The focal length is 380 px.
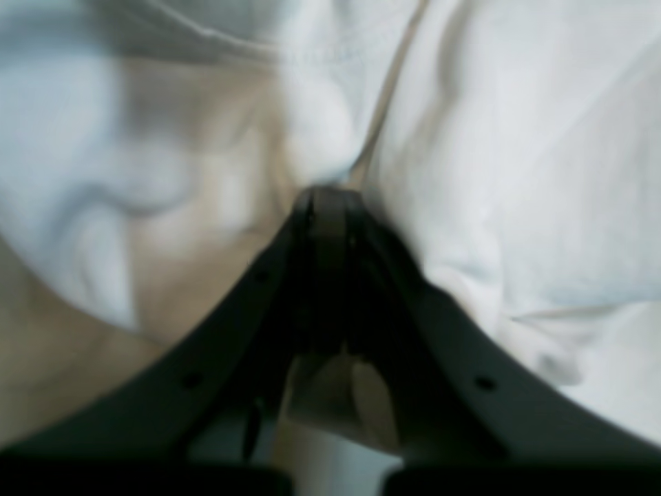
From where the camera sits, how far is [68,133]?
0.439ft

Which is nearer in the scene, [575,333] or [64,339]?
[575,333]

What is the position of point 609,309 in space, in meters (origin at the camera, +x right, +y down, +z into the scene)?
(0.082, 0.018, 0.109)

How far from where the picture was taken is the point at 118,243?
134mm

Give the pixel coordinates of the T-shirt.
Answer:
(550,172)

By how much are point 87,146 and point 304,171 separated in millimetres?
79

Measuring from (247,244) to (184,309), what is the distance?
31mm

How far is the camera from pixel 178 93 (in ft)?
0.441

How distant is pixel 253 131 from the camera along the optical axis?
0.131m

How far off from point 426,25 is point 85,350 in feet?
0.549

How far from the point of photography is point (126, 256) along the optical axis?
133 mm

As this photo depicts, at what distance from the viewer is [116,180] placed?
5.28 inches

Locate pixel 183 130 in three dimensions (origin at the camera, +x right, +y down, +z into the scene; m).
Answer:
(-0.052, -0.042, 0.135)

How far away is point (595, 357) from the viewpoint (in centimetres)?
11.0

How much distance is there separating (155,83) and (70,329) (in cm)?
9.9

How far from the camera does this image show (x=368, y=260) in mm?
90

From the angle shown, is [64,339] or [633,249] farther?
[64,339]
